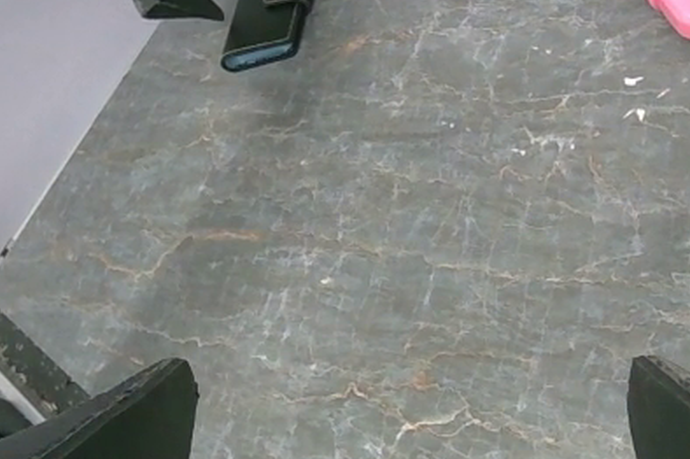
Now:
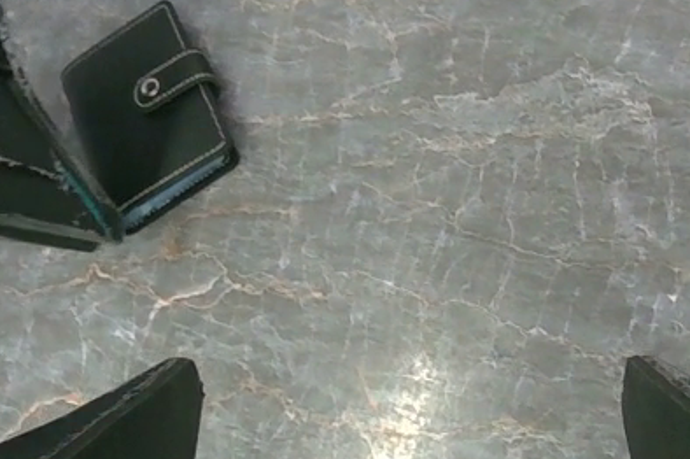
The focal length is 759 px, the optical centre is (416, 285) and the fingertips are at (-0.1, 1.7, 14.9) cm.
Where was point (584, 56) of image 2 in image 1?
out of view
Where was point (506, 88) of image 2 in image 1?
out of view
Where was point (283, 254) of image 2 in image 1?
[521, 398]
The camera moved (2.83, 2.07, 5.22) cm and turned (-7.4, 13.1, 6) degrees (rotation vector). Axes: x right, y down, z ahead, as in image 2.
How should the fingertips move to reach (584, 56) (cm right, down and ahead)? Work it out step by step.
Same point in image 1: out of view, so can't triangulate
Depth: about 33.1 cm
Right of the camera = (x - centre x) * depth / focal length = (584 - 416) * 33.1 / 759 = 7.3 cm
Down from the camera = (y - centre y) * depth / focal length = (56 - 285) * 33.1 / 759 = -10.0 cm
From the fingertips = (right, down, depth) - fingertips = (7.3, -10.0, 33.1) - (-0.1, 1.7, 14.9) = (7.4, -11.7, 18.2) cm
Is that point where the fingertips would close? no
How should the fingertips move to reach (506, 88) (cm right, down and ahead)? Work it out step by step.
Same point in image 1: out of view, so can't triangulate
Depth: about 33.9 cm
Right of the camera = (x - centre x) * depth / focal length = (506 - 416) * 33.9 / 759 = 4.0 cm
Down from the camera = (y - centre y) * depth / focal length = (88 - 285) * 33.9 / 759 = -8.8 cm
From the fingertips = (right, down, depth) - fingertips = (4.0, -8.8, 33.9) - (-0.1, 1.7, 14.9) = (4.1, -10.5, 19.0) cm
Is that point where the fingertips would close? no
